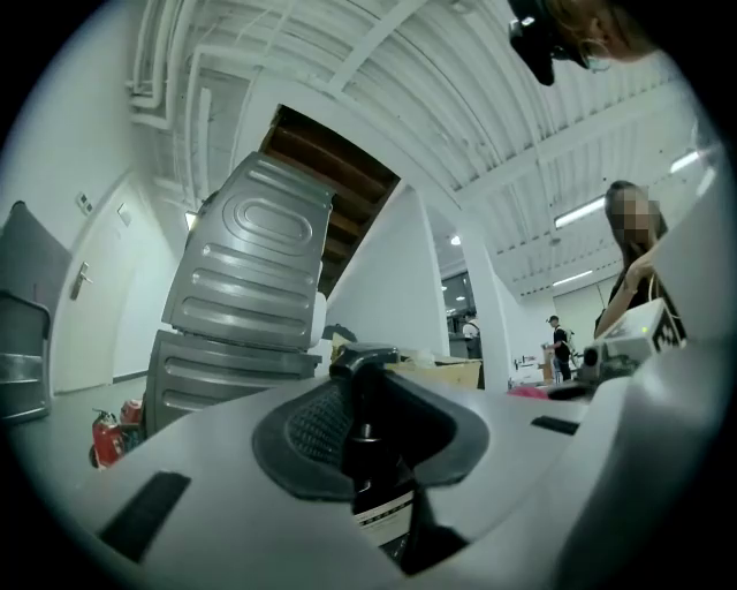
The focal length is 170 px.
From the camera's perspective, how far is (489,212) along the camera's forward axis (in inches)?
79.10

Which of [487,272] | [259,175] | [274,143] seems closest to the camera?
[259,175]

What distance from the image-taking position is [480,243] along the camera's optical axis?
1745 millimetres

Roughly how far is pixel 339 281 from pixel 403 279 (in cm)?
101.0

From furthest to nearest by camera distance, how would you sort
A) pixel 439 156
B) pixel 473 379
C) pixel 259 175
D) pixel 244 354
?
pixel 439 156 > pixel 473 379 > pixel 259 175 > pixel 244 354

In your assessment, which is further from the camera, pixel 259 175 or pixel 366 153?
pixel 366 153

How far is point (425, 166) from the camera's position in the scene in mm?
1334

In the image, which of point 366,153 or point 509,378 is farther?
point 366,153

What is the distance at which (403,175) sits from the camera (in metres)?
1.412

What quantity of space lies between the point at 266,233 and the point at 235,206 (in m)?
0.161

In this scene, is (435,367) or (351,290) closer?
(435,367)

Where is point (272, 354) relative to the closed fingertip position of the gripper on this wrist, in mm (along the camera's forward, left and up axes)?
(369, 295, -145)

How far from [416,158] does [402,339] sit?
1512 millimetres

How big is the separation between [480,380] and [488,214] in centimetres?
214.7

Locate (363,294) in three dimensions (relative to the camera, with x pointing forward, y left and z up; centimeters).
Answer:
(180.4, 2.7, -4.7)

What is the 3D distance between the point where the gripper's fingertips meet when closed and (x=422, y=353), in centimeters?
68.5

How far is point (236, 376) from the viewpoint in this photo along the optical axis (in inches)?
15.60

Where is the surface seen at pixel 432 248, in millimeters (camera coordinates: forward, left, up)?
(1303, -526, 330)

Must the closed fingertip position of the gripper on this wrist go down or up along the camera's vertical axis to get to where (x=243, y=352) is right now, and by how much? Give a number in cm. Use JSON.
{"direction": "down", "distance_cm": 12.8}

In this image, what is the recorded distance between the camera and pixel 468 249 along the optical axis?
6.081ft

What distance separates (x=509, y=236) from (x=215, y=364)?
3.715m

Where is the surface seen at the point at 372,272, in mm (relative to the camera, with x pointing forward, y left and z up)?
(1770, -68, 179)

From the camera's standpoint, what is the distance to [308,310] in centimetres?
59.9

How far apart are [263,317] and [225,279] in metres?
0.168

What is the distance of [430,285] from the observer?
1195 millimetres

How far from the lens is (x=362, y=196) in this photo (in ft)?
5.547

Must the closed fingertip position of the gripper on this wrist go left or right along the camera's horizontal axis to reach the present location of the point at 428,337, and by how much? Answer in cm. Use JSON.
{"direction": "right", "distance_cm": 41.2}
